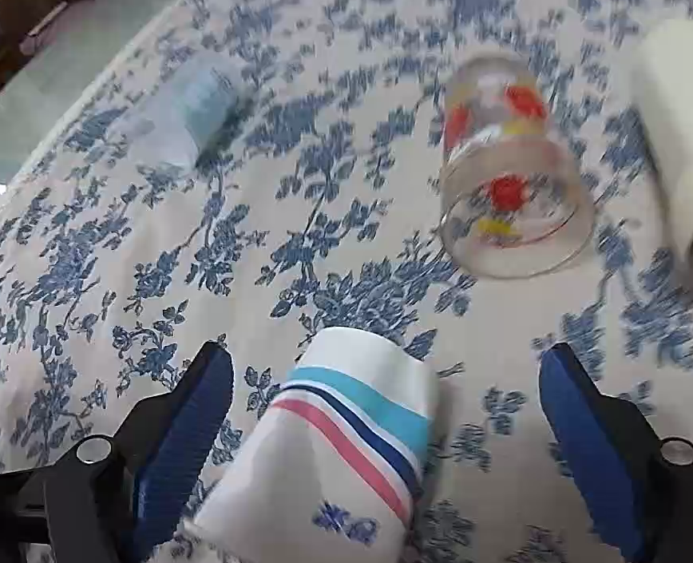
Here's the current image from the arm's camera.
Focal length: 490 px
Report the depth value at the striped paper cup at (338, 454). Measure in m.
0.143m
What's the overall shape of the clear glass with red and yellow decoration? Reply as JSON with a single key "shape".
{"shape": "cylindrical"}
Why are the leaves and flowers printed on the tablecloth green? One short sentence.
The leaves and flowers on the tablecloth are blue, not green.
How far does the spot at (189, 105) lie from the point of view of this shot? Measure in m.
0.308m
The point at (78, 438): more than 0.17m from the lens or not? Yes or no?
yes
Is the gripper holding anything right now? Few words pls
no, jaws open and empty
